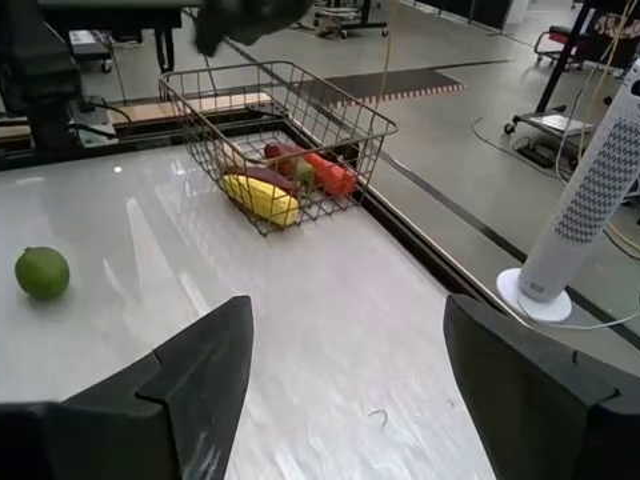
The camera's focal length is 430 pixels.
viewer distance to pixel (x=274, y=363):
408 millimeters
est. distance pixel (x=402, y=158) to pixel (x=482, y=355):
2567 millimeters
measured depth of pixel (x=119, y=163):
655 millimeters
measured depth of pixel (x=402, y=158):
2564 millimeters
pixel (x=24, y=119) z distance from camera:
701 millimeters
